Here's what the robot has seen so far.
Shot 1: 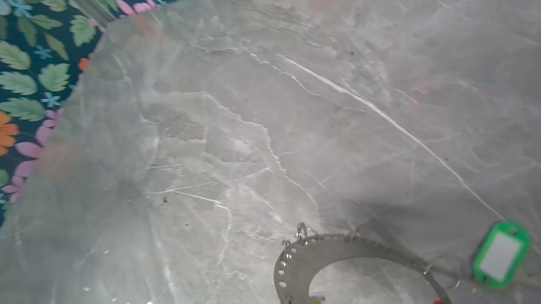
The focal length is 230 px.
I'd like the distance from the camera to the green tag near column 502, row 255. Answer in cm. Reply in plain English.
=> About 16.7 centimeters from the camera.
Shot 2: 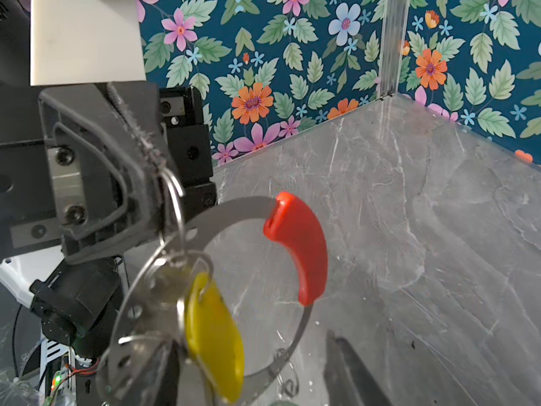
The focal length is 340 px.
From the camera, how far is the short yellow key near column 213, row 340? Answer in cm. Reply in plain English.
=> 9.1 centimeters.
